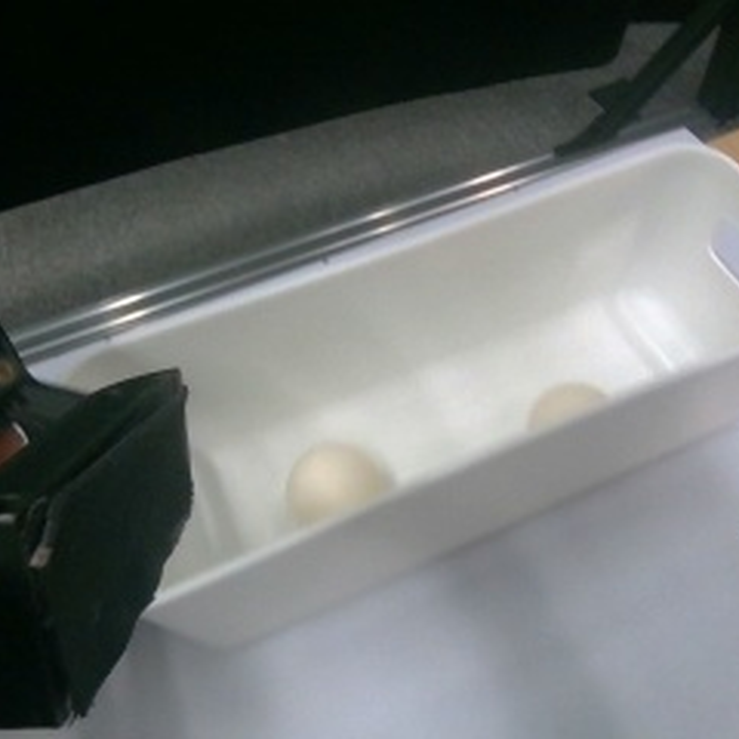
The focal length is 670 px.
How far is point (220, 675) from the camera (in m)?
0.264
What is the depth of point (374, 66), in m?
1.187
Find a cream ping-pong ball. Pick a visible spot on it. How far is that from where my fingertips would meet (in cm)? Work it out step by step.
Where the fingertips would meet: at (455, 407), depth: about 11.2 cm
Cream ping-pong ball: at (343, 478), depth: about 25.9 cm
Ahead = object depth - fingertip depth = 25.9 - 11.2 = 14.7 cm
Right of the fingertips: about -3.2 cm
Down from the fingertips: about 3.6 cm
Distance = sqrt(ahead^2 + right^2 + down^2) = sqrt(14.7^2 + (-3.2)^2 + 3.6^2) = 15.5 cm
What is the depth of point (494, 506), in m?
0.254
